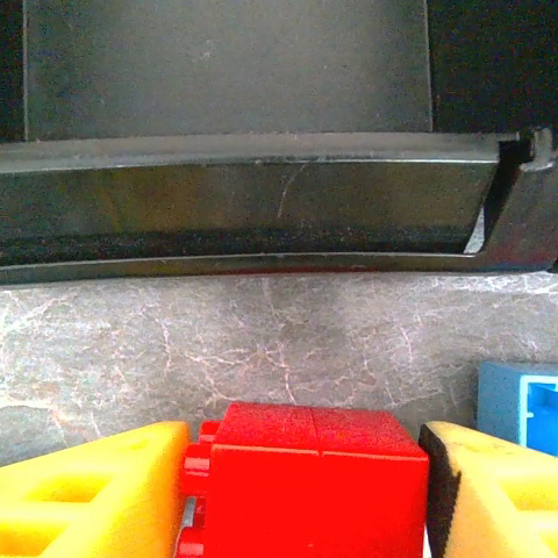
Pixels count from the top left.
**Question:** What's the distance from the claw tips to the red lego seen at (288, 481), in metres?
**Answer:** 0.016m

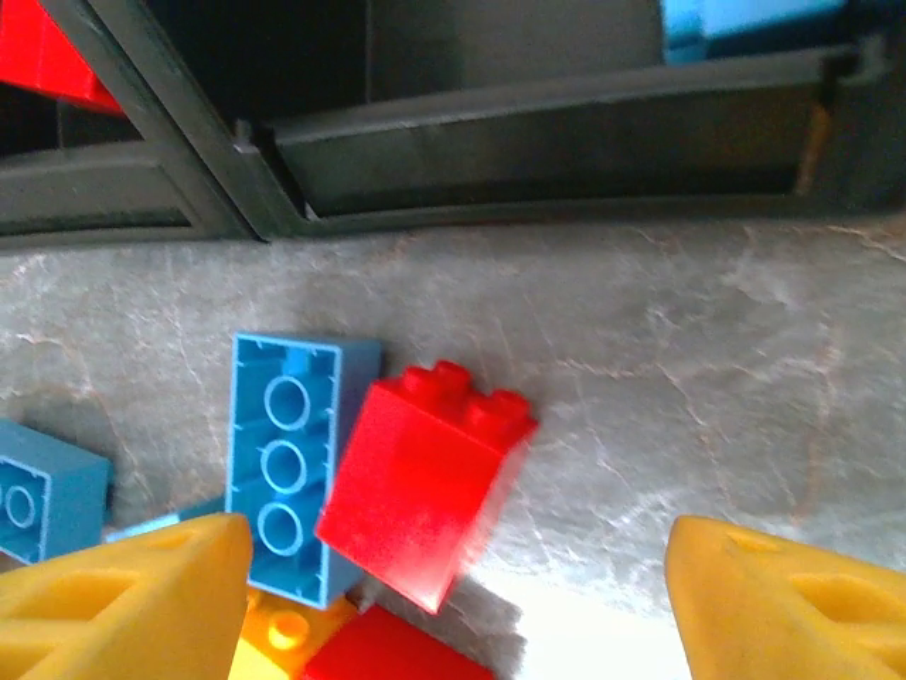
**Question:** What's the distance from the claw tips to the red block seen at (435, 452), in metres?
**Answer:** 0.022m

